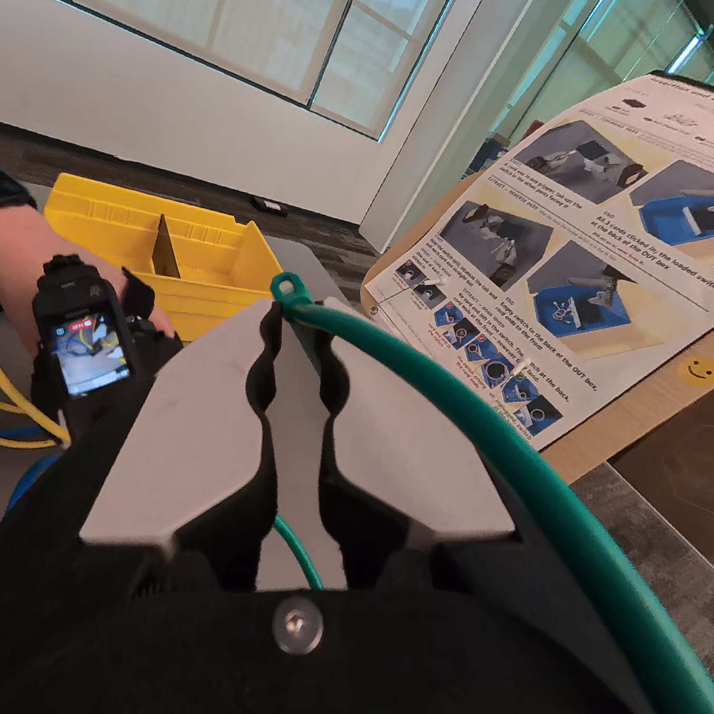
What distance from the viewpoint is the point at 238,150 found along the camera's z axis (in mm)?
2857

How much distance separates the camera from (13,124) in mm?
2092

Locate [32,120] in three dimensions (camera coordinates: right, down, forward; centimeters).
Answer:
(-186.3, -135.4, 212.6)

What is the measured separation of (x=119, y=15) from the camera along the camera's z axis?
2.082m

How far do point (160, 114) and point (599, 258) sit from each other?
2880mm

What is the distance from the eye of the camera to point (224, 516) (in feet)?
0.221

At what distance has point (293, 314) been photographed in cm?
12.6

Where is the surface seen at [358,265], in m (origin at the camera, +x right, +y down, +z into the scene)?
(-0.021, -0.711, 3.232)

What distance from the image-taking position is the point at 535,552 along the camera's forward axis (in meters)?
0.068

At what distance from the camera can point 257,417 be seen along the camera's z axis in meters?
0.084

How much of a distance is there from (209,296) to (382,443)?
0.455m

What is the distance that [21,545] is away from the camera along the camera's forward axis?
0.059 m

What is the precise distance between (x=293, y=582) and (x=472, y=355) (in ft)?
0.923

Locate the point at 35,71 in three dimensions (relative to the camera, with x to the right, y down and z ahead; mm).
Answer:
(-1748, -1545, 1995)

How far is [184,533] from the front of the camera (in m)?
0.063
